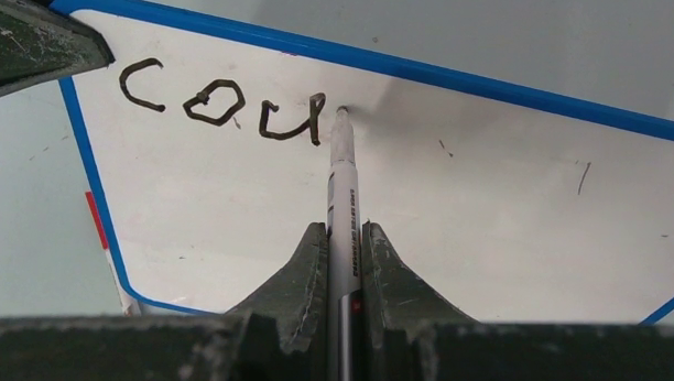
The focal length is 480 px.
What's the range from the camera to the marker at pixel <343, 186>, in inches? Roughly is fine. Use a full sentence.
The camera is separated from the marker at pixel <343, 186> by 6 in.
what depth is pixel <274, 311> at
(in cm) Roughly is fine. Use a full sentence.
The distance between the lens and pixel <274, 311> is 8 cm.
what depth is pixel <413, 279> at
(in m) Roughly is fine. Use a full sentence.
In this image, the depth of pixel <413, 279> is roughly 0.10 m.
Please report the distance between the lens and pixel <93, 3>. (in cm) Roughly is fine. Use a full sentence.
Along the camera's viewing axis, pixel <93, 3> is 16 cm out.
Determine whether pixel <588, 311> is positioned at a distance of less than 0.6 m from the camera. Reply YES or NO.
YES
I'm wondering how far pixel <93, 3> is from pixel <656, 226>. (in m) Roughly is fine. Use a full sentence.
A string stretched from pixel <656, 226> to pixel <93, 3> would measure 0.24 m.
